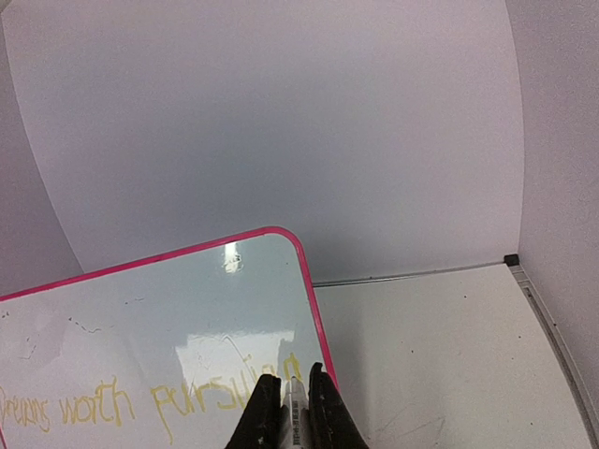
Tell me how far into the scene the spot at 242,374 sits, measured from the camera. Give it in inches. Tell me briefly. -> The camera is separated from the spot at 242,374 by 9 in.
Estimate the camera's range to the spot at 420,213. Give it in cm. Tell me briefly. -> Along the camera's viewing axis, the spot at 420,213 is 56 cm out.
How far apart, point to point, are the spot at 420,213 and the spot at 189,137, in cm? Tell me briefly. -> Measured in 3D, the distance from the spot at 420,213 to the spot at 189,137 is 46 cm.
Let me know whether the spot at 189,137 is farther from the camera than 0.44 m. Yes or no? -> yes
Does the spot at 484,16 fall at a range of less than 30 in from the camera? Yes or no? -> yes
